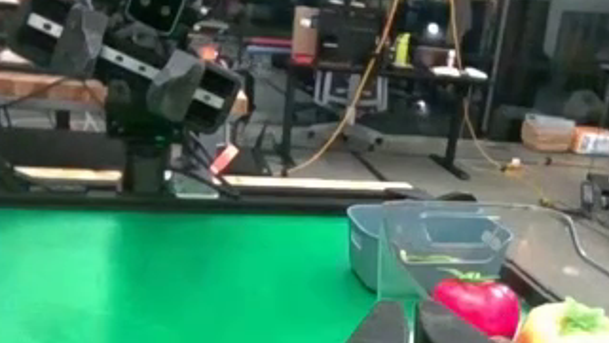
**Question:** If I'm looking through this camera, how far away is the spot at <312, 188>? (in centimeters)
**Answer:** About 81.9 cm

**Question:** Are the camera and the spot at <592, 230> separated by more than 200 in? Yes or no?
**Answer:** No

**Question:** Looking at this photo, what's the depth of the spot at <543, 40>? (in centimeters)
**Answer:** About 488.0 cm

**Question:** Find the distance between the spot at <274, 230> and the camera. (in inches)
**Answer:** About 28.0 in

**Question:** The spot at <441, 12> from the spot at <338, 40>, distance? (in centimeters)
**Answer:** About 114.5 cm

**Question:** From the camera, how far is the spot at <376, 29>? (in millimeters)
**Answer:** About 3547 mm

